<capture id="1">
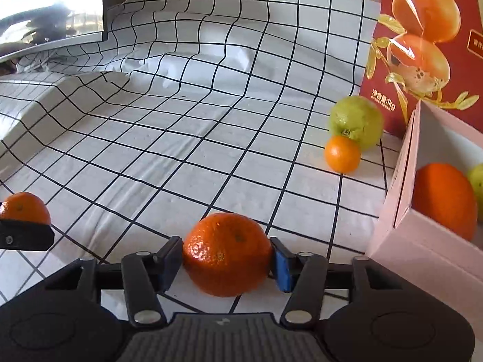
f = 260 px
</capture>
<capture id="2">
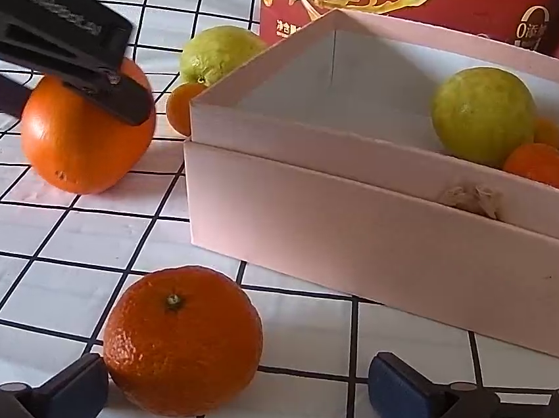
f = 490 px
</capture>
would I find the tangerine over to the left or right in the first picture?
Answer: right
